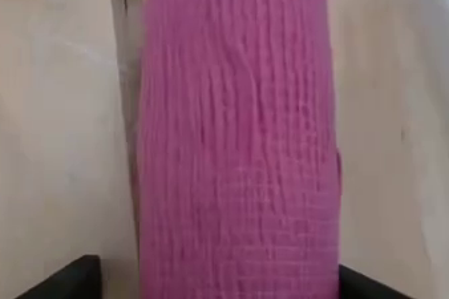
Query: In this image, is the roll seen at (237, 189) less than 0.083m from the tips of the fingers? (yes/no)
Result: Yes.
